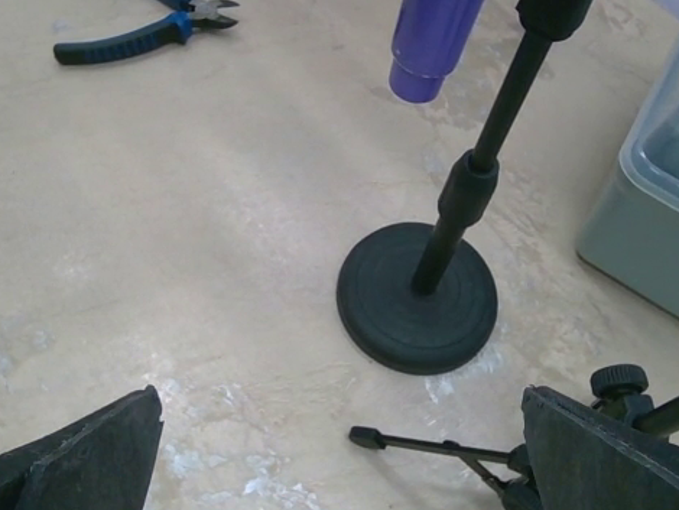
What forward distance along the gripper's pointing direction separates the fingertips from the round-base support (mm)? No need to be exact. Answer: 180 millimetres
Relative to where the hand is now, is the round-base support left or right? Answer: right
